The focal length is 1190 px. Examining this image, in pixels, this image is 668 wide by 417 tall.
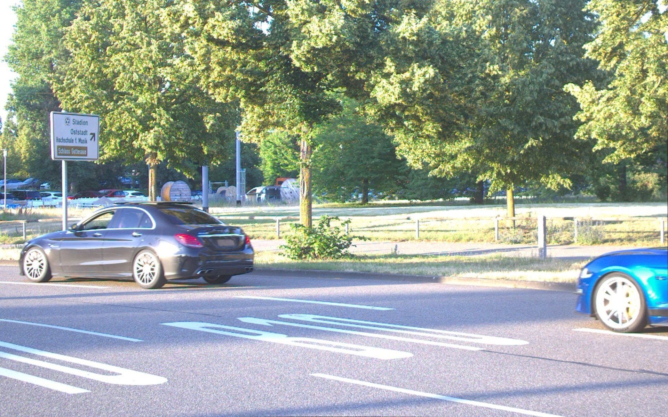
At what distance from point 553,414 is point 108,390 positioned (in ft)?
10.9

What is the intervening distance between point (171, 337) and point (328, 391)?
12.3ft

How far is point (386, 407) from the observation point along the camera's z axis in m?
8.50

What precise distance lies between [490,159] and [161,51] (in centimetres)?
1053

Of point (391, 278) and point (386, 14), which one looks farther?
point (386, 14)

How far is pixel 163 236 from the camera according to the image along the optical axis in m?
19.2

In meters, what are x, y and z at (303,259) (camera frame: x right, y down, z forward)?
(-0.59, 1.14, 24.89)

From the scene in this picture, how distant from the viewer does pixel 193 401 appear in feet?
28.3

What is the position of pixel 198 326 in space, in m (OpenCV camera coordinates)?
(-1.51, 1.38, 13.52)

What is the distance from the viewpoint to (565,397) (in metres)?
8.93

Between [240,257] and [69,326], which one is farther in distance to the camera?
[240,257]

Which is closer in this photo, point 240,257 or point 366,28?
point 240,257

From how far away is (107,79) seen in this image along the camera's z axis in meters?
39.6

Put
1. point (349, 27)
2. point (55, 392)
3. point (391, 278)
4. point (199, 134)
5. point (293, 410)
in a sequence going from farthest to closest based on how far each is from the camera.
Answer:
1. point (199, 134)
2. point (349, 27)
3. point (391, 278)
4. point (55, 392)
5. point (293, 410)

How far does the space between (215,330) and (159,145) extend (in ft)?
79.7

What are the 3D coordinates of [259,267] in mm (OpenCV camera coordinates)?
(-1171, 1010, 19171)

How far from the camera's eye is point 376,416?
813 cm

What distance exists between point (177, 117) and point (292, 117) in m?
9.69

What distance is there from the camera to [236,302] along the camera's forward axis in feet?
54.0

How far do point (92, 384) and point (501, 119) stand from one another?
2278cm

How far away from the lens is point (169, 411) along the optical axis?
8.25 meters

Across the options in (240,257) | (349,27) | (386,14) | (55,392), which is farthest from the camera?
(386,14)

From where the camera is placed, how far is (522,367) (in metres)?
10.5
